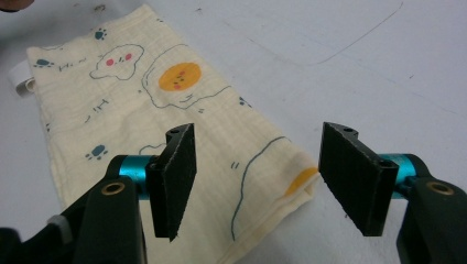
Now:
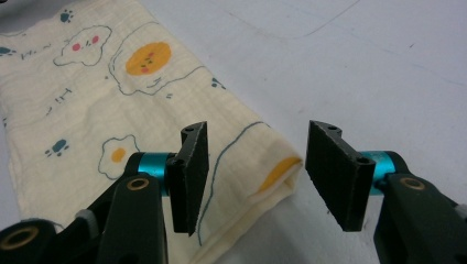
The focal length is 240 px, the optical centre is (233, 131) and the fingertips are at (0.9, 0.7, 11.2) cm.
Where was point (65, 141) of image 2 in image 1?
[104, 146]
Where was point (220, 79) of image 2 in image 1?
[245, 98]
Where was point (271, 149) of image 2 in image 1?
[293, 160]
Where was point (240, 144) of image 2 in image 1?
[266, 155]
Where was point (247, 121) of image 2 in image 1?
[271, 136]
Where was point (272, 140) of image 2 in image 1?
[294, 152]
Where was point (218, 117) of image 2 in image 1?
[246, 131]
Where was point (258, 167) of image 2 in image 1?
[283, 175]
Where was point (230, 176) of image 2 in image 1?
[258, 182]
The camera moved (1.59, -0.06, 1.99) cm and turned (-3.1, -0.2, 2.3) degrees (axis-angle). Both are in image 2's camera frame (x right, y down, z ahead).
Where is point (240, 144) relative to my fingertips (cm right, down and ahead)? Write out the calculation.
Same point in image 1: (266, 155)
Lens distortion: small
Without the rotation = (266, 155) rotated by (3.1, 0.2, -2.3) degrees = (267, 141)
Disparity in x = 267 - 240 = 27 px
Pixels from centre = 267 - 233 = 34 px
Depth = (focal length * move right - pixels from centre * move ahead) / disparity = (240 * 1.59 - 34 * 1.99) / 27 = (381.6 - 67.66) / 27 = 313.94 / 27 = 11.6 cm
Right of the camera = (x - centre x) * depth / focal length = (240 - 233) * 11.6 / 240 = 0.3 cm
Down from the camera = (y - centre y) * depth / focal length = (144 - 131) * 11.6 / 240 = 0.6 cm
Offset = (right, down, depth) - fingertips = (0.3, 0.6, 11.6) - (0.9, 0.7, 11.2) = (-0.6, -0.1, 0.4) cm
Between the fingers? yes
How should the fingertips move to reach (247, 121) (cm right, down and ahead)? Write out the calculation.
Same point in image 1: (271, 136)
Lens distortion: small
Without the rotation = (271, 136) rotated by (3.1, 0.2, -2.3) degrees = (272, 121)
Disparity in x = 272 - 247 = 25 px
Pixels from centre = 272 - 233 = 39 px
Depth = (focal length * move right - pixels from centre * move ahead) / disparity = (240 * 1.59 - 39 * 1.99) / 25 = (381.6 - 77.61) / 25 = 303.99 / 25 = 12.2 cm
Right of the camera = (x - centre x) * depth / focal length = (247 - 233) * 12.2 / 240 = 0.7 cm
Down from the camera = (y - centre y) * depth / focal length = (121 - 131) * 12.2 / 240 = -0.5 cm
Offset = (right, down, depth) - fingertips = (0.7, -0.5, 12.2) - (0.9, 0.7, 11.2) = (-0.2, -1.2, 1.0) cm
Between the fingers? maybe
